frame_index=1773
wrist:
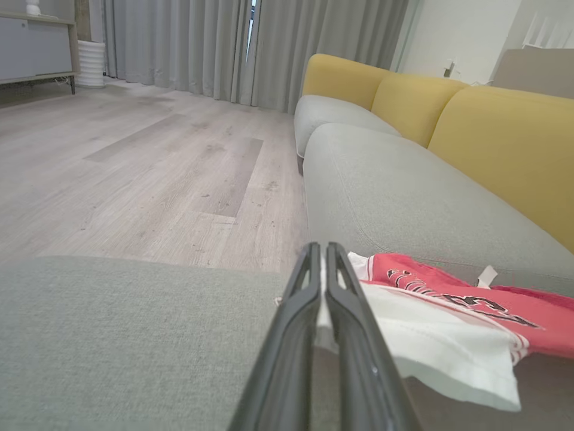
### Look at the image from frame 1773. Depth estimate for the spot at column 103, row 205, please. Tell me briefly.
107.8 cm.

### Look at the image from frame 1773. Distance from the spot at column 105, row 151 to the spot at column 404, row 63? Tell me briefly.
Approximately 264.9 cm.

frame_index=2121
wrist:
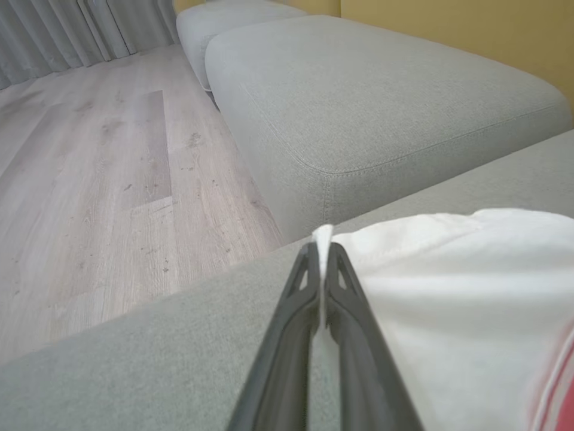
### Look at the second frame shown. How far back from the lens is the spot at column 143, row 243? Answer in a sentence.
It's roughly 86.7 cm from the lens.

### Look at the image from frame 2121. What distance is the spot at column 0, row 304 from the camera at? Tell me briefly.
About 78.4 cm.

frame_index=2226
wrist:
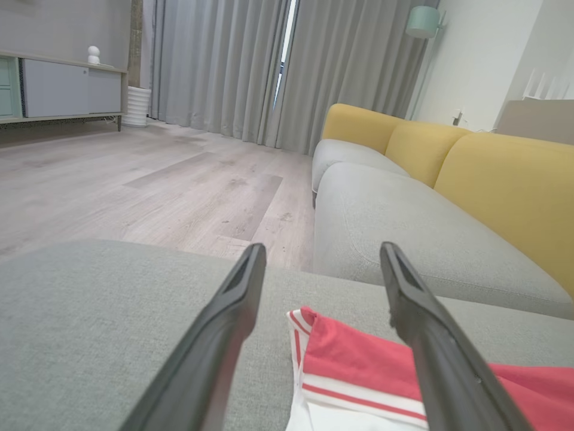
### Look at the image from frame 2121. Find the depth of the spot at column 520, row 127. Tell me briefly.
Estimated at 44.1 cm.

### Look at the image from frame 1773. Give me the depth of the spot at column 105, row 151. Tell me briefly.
151.1 cm or so.

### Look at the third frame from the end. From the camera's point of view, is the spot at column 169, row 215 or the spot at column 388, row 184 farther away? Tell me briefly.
Farther: the spot at column 169, row 215

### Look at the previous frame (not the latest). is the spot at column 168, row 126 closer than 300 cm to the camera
Yep.

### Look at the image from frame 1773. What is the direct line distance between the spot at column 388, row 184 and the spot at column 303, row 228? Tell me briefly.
Around 51.2 cm.

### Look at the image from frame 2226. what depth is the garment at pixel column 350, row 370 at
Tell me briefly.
21.5 cm or so.

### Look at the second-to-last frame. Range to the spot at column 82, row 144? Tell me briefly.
About 145.7 cm.

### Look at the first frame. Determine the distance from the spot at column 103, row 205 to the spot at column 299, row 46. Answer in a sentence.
I'd say 278.7 cm.

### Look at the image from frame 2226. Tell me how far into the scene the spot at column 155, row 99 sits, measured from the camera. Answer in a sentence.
I'd estimate 355.6 cm.

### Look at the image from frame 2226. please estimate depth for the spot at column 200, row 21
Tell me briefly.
Close to 326.7 cm.

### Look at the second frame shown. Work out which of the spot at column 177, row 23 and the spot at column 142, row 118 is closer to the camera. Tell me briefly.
Looks like the spot at column 142, row 118.

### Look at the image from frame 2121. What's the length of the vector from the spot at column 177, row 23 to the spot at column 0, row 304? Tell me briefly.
187.6 cm or so.

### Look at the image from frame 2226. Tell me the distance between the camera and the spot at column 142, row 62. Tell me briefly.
Roughly 315.7 cm.

